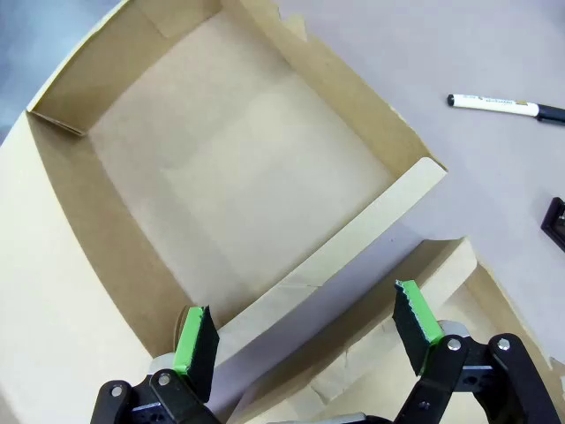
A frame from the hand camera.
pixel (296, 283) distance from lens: 147 mm
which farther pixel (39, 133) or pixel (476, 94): pixel (476, 94)
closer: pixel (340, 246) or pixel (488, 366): pixel (488, 366)
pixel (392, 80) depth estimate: 238 mm
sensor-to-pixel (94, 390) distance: 162 mm
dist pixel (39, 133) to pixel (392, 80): 286 mm
